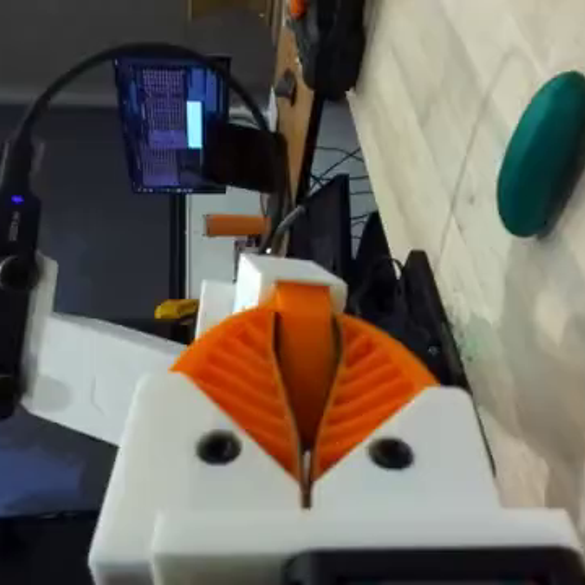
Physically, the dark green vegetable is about 0.09 meters in length.
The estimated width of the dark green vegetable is 0.04 meters.
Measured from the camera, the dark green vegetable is 0.30 meters away.
